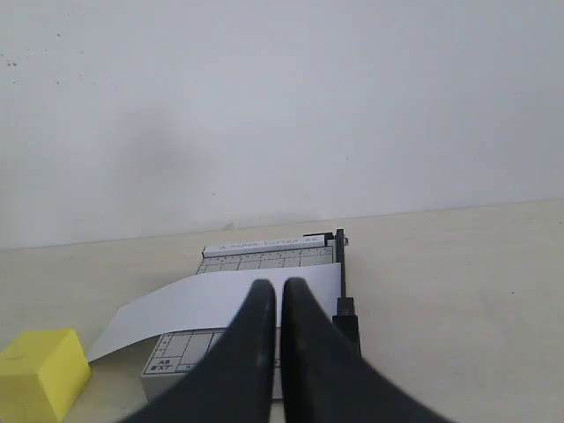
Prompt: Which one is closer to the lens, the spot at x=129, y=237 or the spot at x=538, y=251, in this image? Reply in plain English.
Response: Depth-wise, of the spot at x=129, y=237 and the spot at x=538, y=251, the nearer is the spot at x=538, y=251.

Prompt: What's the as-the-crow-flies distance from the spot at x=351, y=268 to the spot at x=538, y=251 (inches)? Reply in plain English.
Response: The spot at x=351, y=268 and the spot at x=538, y=251 sit about 8.6 in from each other.

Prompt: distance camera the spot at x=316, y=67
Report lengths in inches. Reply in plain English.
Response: The distance between the camera and the spot at x=316, y=67 comes out to 23.8 in.

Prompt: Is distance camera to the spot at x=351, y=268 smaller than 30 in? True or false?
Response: True.

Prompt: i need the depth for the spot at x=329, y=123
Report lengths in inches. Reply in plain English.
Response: From where the picture was taken, the spot at x=329, y=123 is about 25.0 in away.

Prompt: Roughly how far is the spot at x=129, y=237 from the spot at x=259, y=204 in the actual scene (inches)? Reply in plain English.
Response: distance from the spot at x=129, y=237 to the spot at x=259, y=204 is roughly 9.7 in

